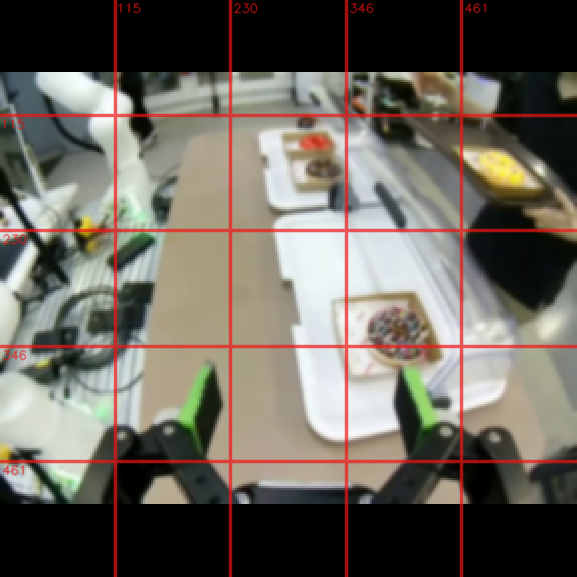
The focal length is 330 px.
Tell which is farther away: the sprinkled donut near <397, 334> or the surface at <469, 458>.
the sprinkled donut near <397, 334>
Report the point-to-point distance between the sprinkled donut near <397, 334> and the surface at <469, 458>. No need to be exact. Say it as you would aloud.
three hundred eighty-eight millimetres
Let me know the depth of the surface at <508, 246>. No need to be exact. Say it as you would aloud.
six hundred nine millimetres
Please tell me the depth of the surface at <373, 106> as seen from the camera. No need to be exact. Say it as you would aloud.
two thousand six hundred fifty-nine millimetres
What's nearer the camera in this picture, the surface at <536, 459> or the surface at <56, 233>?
the surface at <536, 459>
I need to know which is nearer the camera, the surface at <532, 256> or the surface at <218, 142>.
the surface at <532, 256>
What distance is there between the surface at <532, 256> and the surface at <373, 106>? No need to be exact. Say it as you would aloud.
two thousand seven hundred thirteen millimetres
